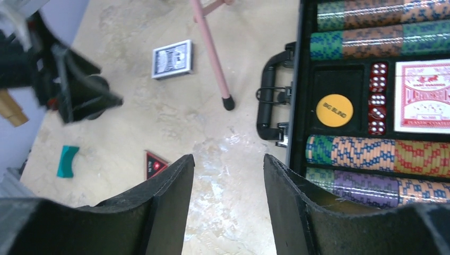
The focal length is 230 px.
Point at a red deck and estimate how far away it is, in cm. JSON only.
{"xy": [422, 95], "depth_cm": 27.6}
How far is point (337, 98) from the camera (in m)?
0.332
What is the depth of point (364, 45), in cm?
29.8
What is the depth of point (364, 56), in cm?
30.7
